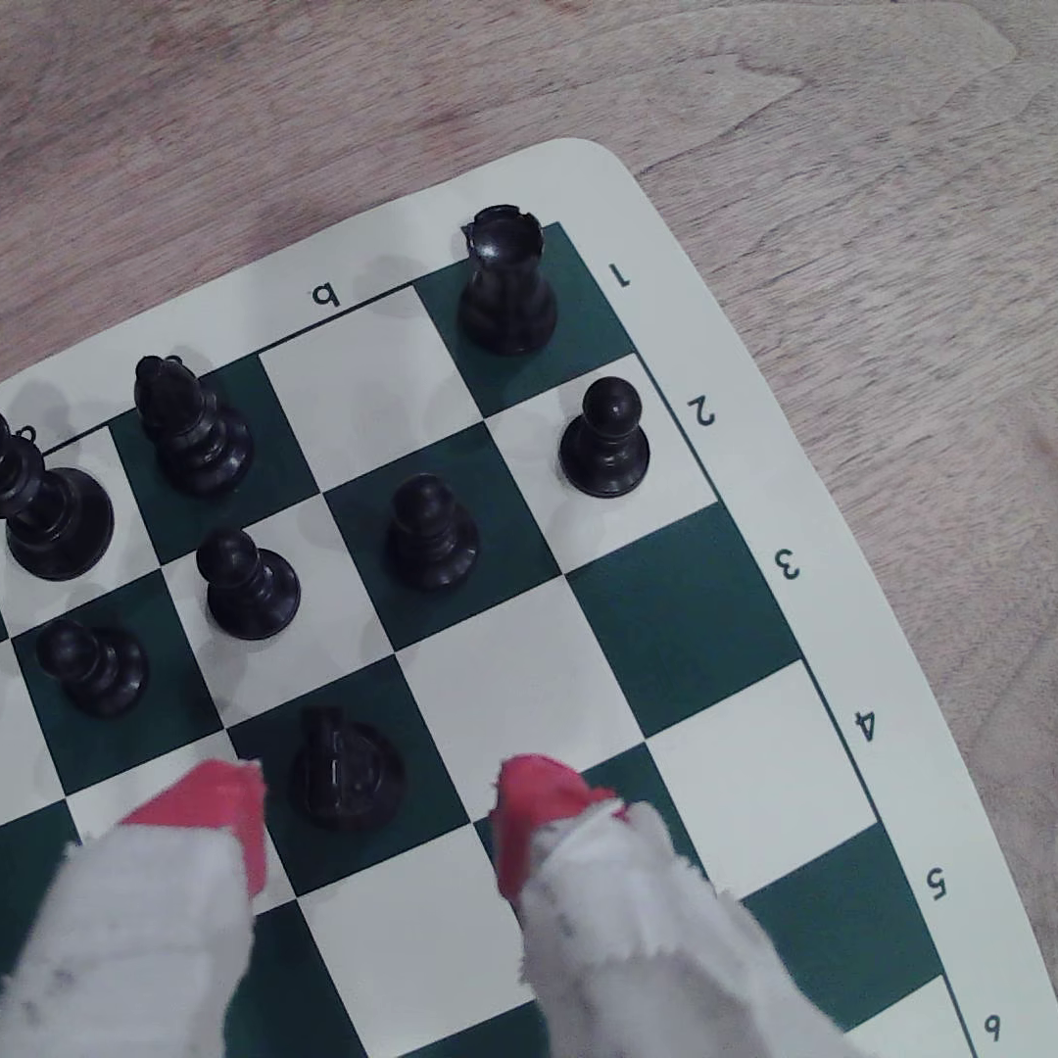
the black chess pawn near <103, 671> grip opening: 1.8 cm
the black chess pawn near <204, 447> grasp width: 1.7 cm
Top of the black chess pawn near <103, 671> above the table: 3.1 cm
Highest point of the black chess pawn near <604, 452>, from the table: 3.1 cm
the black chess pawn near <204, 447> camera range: 24.4 cm
